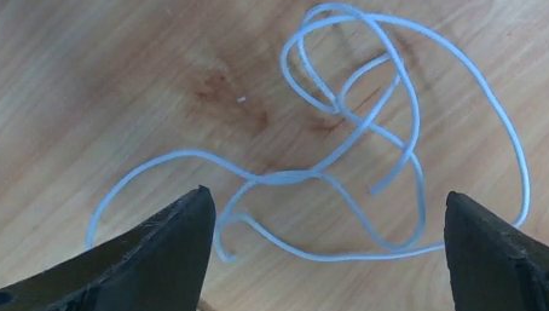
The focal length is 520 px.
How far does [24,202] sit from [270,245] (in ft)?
0.27

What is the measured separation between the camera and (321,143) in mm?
172

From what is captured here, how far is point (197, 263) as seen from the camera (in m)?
0.14

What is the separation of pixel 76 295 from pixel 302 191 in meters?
0.11

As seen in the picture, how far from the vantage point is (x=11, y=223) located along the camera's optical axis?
0.18 meters

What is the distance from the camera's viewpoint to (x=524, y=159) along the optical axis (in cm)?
17.7

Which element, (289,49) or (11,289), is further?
(289,49)

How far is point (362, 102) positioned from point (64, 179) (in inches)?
3.86

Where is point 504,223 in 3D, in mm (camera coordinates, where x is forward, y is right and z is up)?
(114, 52, -15)

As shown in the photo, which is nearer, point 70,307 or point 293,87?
point 70,307

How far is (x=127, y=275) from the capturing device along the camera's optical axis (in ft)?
0.29

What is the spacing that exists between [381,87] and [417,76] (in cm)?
1.2

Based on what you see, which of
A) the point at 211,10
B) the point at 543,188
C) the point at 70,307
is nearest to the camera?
the point at 70,307

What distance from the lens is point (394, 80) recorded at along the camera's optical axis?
0.16 metres

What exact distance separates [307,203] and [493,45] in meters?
0.08

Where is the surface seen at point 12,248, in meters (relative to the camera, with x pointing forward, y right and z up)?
(0.185, -0.087, -0.031)

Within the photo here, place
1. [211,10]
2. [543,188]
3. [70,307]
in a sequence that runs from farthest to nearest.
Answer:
[543,188] → [211,10] → [70,307]

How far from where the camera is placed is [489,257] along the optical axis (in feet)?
0.34

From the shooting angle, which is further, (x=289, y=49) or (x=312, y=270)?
(x=312, y=270)

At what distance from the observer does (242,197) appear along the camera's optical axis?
0.18 meters

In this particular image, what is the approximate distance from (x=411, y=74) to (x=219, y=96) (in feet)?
0.20

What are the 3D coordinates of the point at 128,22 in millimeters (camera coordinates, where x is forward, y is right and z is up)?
(154, -41, 38)

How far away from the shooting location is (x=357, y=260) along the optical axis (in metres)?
0.19
